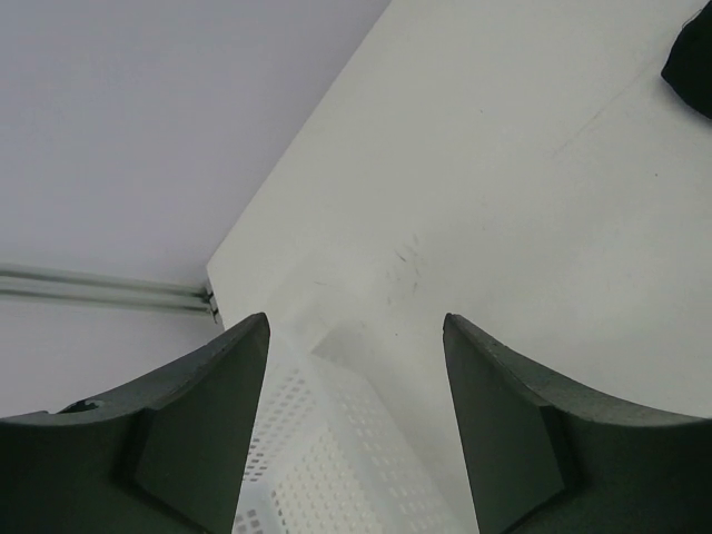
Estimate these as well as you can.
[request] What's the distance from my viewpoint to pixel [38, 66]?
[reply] 14.1 inches.
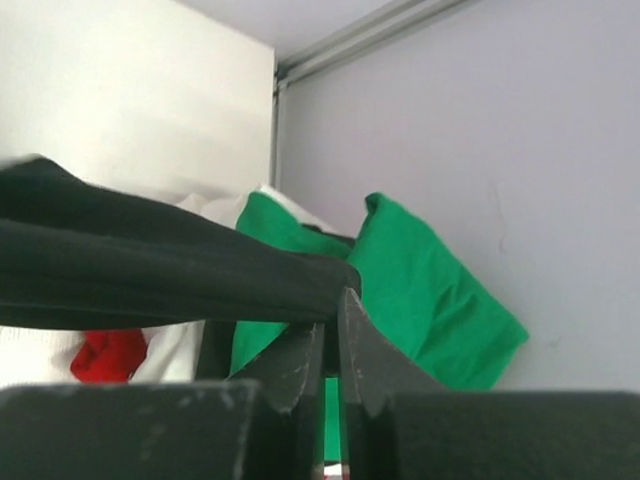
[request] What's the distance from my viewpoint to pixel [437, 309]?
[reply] 16.4 inches.
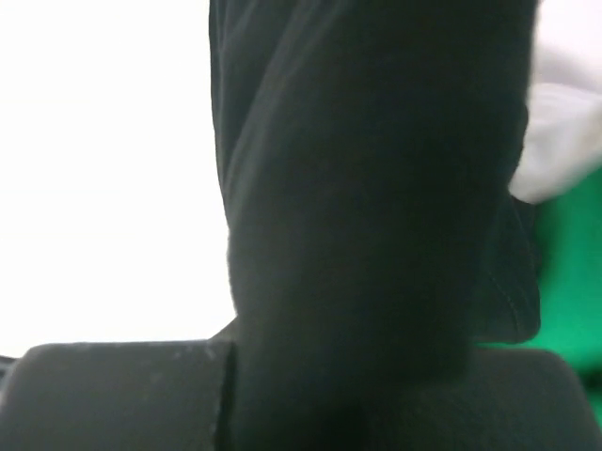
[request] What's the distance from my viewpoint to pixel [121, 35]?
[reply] 11.4 inches.
